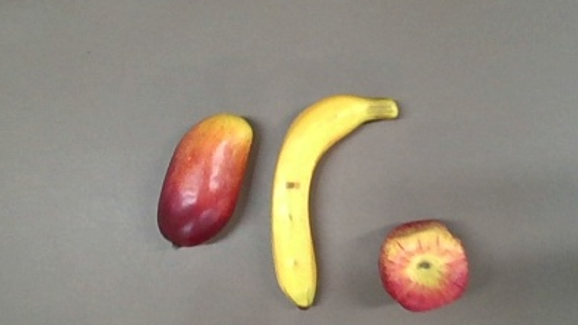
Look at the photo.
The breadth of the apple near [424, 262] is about 6.5 cm.
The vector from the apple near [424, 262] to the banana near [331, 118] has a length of 14.1 cm.
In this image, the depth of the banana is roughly 47.9 cm.
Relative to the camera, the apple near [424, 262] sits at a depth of 43.4 cm.
